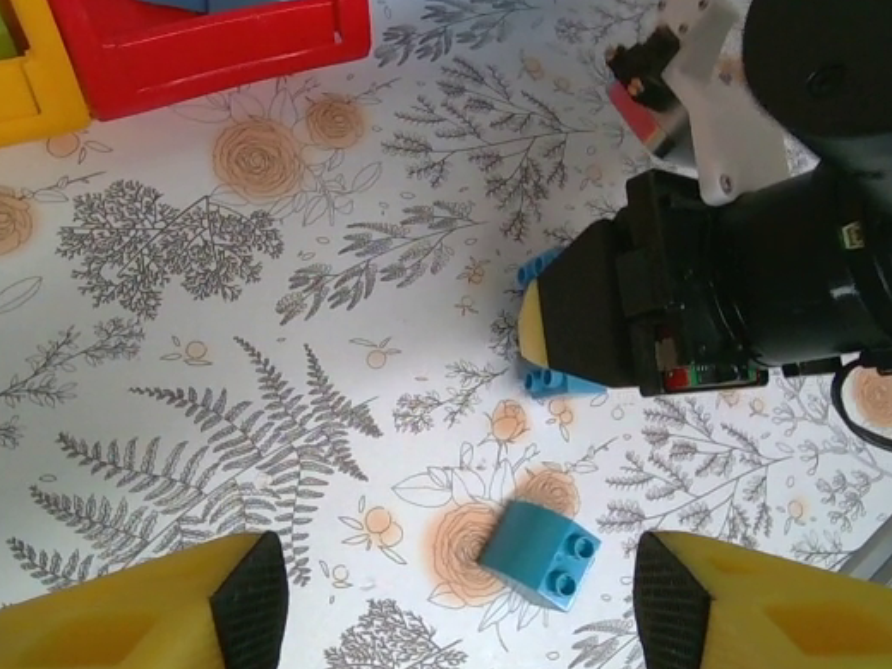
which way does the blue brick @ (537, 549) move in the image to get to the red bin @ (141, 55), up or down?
up

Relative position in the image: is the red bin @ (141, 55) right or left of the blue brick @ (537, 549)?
left

